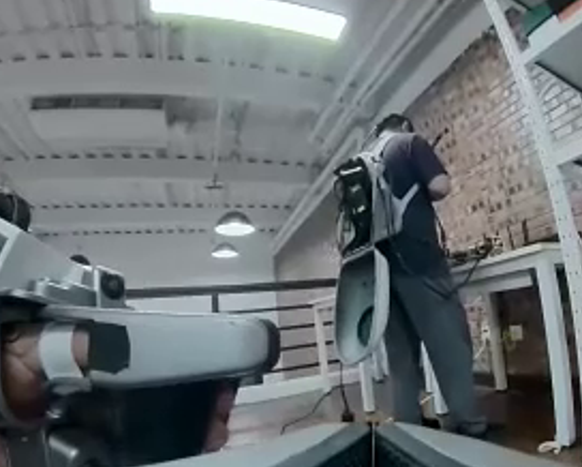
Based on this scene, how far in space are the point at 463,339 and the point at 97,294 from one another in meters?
1.132

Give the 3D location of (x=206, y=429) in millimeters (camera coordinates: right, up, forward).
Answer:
(-50, -103, 160)

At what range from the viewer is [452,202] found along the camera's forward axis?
79.19 inches

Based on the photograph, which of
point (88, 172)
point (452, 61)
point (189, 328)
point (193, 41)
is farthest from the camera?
point (88, 172)

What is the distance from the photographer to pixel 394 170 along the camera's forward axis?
3.798 feet

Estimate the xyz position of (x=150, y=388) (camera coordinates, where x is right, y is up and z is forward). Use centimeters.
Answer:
(-7.1, -7.2, 14.8)

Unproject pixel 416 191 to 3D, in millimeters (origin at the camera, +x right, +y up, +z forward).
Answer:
(455, 163, 1132)

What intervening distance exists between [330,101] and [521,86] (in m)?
2.121

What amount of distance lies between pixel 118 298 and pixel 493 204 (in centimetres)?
196.9

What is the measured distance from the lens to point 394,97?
286.9cm

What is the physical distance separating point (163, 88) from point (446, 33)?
2243mm

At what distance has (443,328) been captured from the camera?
100.6 cm

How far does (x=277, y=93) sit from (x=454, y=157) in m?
1.646

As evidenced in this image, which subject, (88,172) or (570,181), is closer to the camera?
(570,181)

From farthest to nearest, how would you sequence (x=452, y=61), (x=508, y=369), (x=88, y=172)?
(x=88, y=172)
(x=452, y=61)
(x=508, y=369)

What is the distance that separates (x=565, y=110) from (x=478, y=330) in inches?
54.99

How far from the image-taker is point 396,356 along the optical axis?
1.198m

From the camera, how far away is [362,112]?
3.126 meters

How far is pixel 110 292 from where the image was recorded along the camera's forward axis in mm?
191

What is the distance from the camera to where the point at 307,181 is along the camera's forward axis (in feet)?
14.627

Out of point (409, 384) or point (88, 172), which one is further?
point (88, 172)

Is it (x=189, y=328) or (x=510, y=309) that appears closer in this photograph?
(x=189, y=328)

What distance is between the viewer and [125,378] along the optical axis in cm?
12.4
